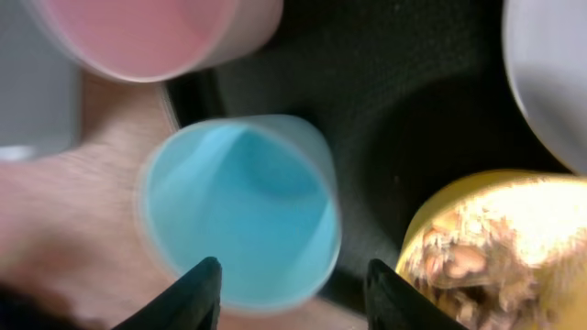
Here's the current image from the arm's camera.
The yellow bowl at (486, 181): how far above or below the gripper axis, as the wrist camera sees it, in m?
Answer:
Move 0.007 meters up.
Side offset from my fingertips to the yellow bowl, in m?
Answer:
My estimate is 0.089 meters right.
Would moving the gripper 0.025 meters in its pointing direction leave it still before the yellow bowl? (Y/N)
Answer:
Y
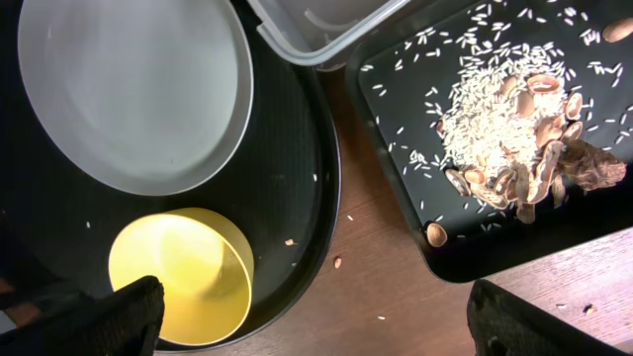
The grey-white plate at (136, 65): how far above or below the gripper axis, as the wrist camera sees it, in m?
Answer:
Move 0.046 meters up.
Side offset from my fingertips to the grey-white plate, in m?
Answer:
My estimate is 0.145 meters left.
Would moving the gripper 0.08 meters in its pointing direction leave it still before the black tray at (594, 216)? (Y/N)
Answer:
Y
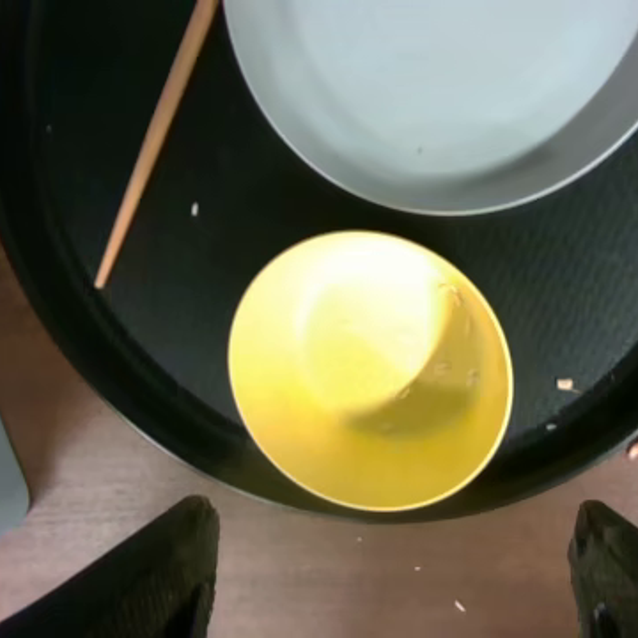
Side offset from my fingertips to the yellow bowl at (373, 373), in m?
Answer:
My estimate is 0.010 meters left.
Would moving the gripper 0.39 meters in its pointing direction leave it still before the black tray at (575, 259)? (Y/N)
Answer:
N
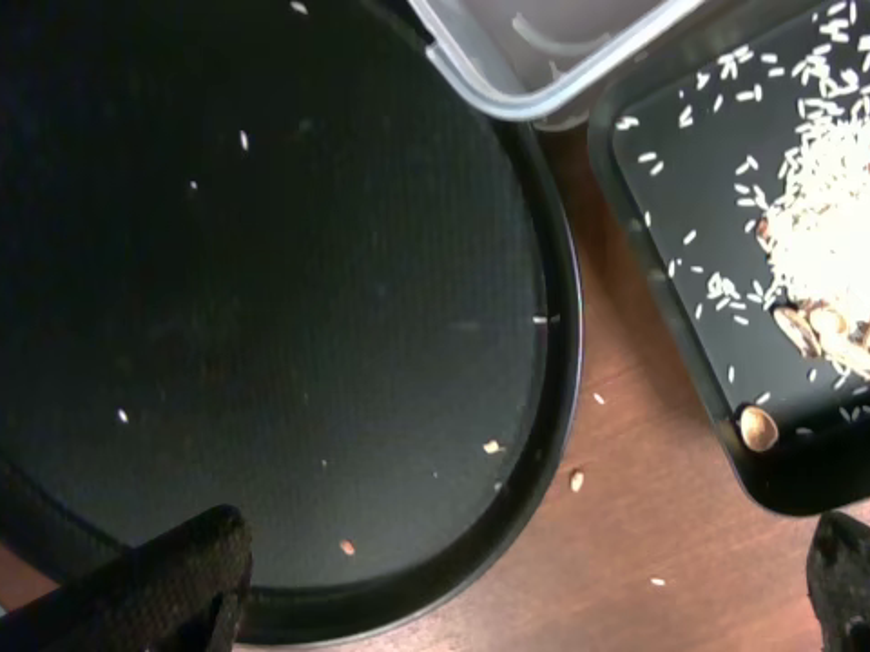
Side offset from my fingertips to the black tray at (831, 468), in m?
Answer:
My estimate is 0.131 meters right.
Would moving the gripper 0.06 meters in its pointing direction leave it still before the black tray at (831, 468)? (Y/N)
Answer:
Y
